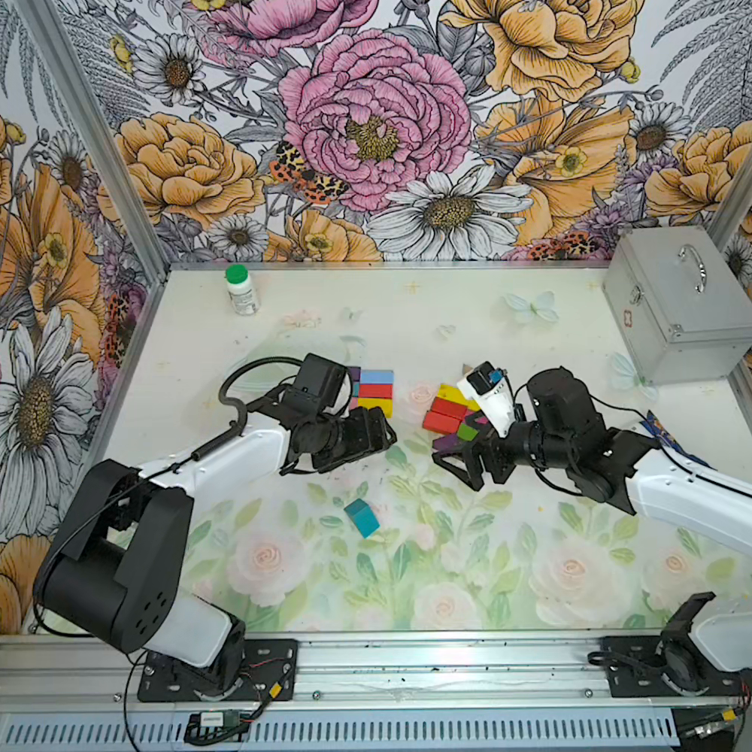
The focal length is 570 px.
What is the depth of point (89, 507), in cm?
46.2
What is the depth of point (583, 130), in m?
1.028
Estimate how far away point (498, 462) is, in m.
0.731
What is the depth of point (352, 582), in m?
0.832
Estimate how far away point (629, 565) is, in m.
0.846
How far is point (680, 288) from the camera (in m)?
0.984
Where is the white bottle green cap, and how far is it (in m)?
(244, 298), 1.108 m
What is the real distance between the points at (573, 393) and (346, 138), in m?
0.645
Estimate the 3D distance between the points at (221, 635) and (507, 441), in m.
0.402
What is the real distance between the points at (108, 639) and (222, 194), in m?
0.873
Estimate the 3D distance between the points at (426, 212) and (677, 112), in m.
0.491
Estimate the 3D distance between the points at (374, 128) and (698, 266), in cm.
60.9
